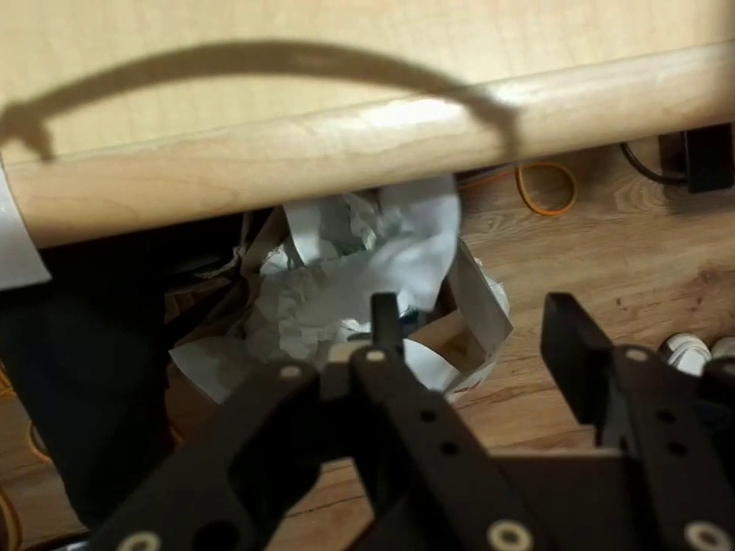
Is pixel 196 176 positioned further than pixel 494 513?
Yes

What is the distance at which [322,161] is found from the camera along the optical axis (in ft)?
0.62

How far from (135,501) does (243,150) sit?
12.7cm

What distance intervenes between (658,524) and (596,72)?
0.523ft

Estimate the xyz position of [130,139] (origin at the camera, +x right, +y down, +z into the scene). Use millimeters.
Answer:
(-77, -44, 184)

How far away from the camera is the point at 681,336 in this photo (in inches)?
40.34

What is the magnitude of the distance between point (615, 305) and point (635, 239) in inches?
4.94

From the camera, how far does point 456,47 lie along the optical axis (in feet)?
0.61

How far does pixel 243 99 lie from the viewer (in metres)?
0.18

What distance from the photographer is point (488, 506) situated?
0.243 ft

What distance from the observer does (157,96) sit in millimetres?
184

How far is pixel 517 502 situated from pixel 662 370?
63 mm

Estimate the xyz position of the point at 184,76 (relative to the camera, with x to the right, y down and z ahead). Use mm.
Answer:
(-59, -65, 184)

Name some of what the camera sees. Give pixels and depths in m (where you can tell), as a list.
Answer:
- white cloth-like sheet [421, 237]
- wooden table [249, 167]: 0.188 m
- open box [482, 322]

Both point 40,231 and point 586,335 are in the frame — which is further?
point 40,231

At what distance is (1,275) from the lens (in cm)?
18.2

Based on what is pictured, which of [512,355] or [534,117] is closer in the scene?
[534,117]

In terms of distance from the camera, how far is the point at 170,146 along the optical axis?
185 millimetres
